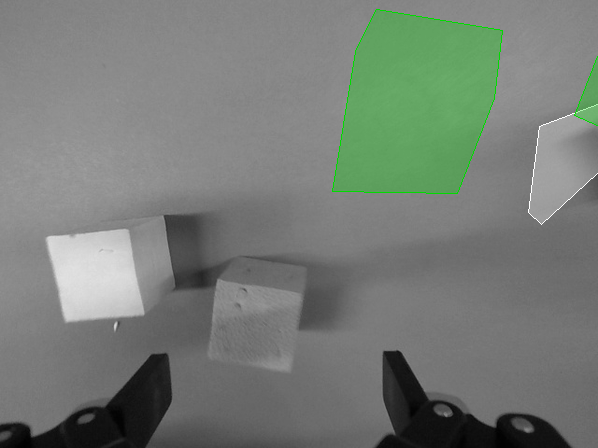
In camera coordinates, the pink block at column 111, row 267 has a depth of 9.6 in.
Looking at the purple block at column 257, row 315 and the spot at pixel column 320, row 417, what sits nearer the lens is the purple block at column 257, row 315.
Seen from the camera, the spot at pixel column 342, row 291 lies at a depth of 11.8 in.
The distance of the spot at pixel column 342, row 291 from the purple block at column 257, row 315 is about 3.6 in.
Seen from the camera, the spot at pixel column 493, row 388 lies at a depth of 12.3 in.
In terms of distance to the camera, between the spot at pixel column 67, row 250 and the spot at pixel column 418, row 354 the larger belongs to the spot at pixel column 418, row 354.
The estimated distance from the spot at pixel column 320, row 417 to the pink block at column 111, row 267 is 8.8 in.
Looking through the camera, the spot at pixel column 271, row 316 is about 9.2 in away.
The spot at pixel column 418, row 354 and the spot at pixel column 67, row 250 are 11.2 in apart.
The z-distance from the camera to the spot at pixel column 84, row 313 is 9.9 in.
